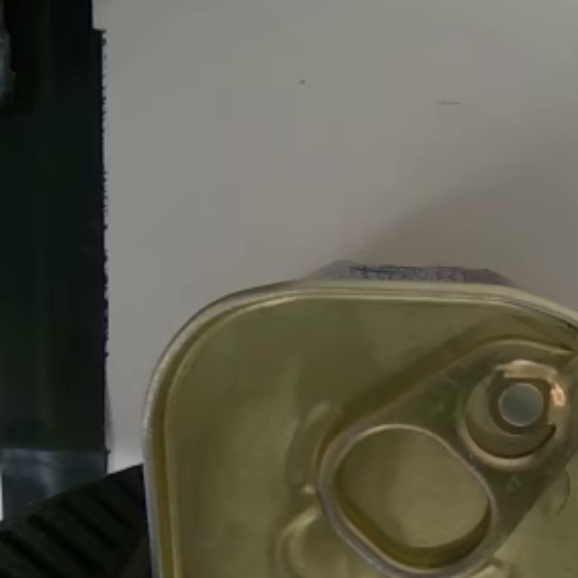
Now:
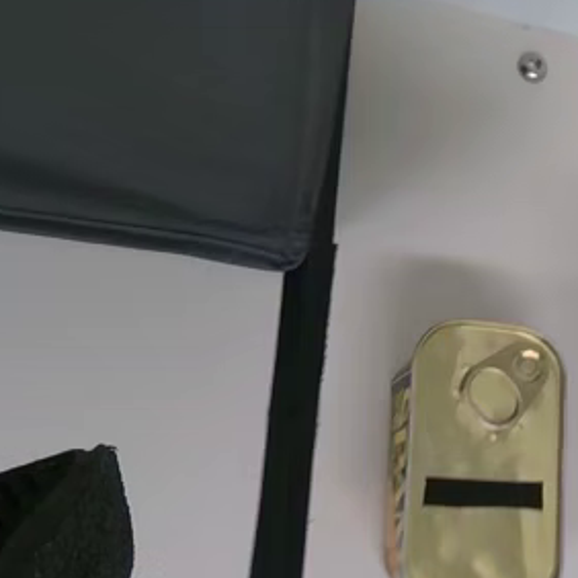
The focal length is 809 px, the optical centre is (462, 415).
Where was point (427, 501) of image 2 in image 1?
out of view
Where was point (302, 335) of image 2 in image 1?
[34, 262]
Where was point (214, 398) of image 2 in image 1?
out of view
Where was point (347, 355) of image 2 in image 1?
[143, 302]
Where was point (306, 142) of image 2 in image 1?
out of view
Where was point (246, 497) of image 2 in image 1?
out of view
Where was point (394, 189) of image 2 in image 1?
out of view
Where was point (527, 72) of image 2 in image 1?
out of view
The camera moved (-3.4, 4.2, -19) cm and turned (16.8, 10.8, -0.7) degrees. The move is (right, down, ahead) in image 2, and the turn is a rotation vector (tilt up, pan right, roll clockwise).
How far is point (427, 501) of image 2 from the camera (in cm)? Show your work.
Same point in image 1: out of view, so can't triangulate
Estimated depth ~ 26.9 cm
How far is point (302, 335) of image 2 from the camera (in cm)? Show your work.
Same point in image 1: (34, 262)
Lens distortion: too large to triangulate
Estimated depth ~ 31.1 cm
